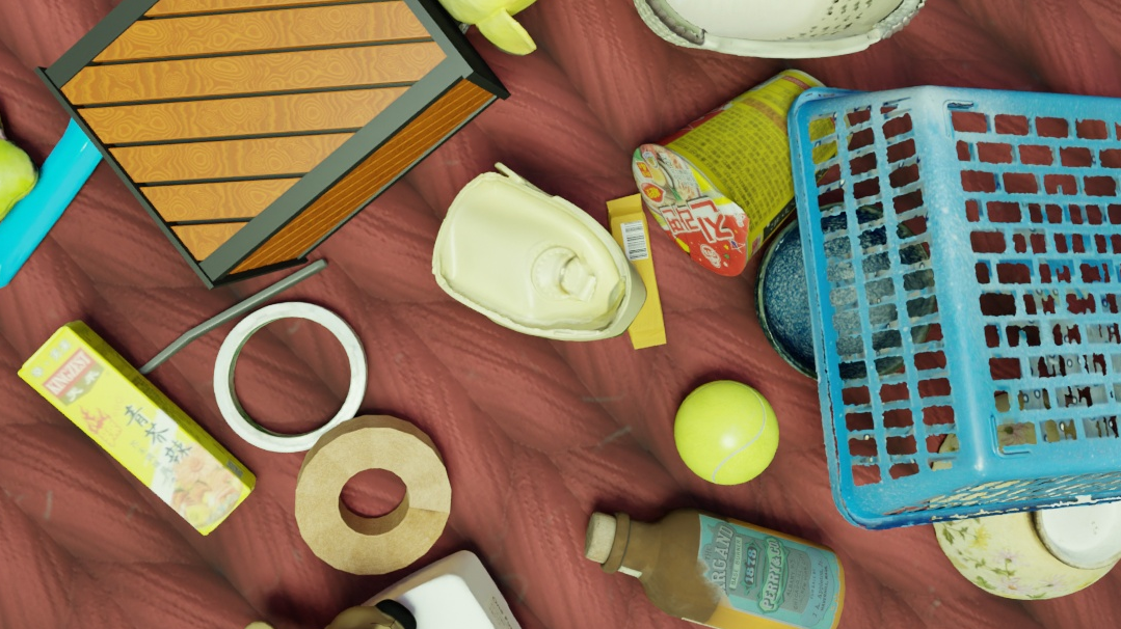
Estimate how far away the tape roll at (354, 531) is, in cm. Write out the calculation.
Edge pixels: (372, 414), (372, 574)
Physical span ≈ 9.9 cm
Span in the image = 574 - 414 = 160 px
Focal length ≈ 950 px
Distance = focal length × physical span / span in the image = 950 × 9.9 / 160 = 58.8 cm
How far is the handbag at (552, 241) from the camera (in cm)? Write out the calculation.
Edge pixels: (447, 211), (635, 318)
Physical span ≈ 12.8 cm
Span in the image = √((635 - 447)² + (318 - 211)²) = 216 px
Distance = focal length × physical span / span in the image = 950 × 12.8 / 216 = 56.3 cm
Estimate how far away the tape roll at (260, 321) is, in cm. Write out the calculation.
Edge pixels: (212, 377), (367, 377)
Physical span ≈ 9.8 cm
Span in the image = 367 - 212 = 155 px
Distance = focal length × physical span / span in the image = 950 × 9.8 / 155 = 60.1 cm
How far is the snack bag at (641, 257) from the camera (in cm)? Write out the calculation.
Edge pixels: (624, 196), (648, 347)
Physical span ≈ 10.0 cm
Span in the image = √((648 - 624)² + (347 - 196)²) = 153 px
Distance = focal length × physical span / span in the image = 950 × 10.0 / 153 = 62.1 cm
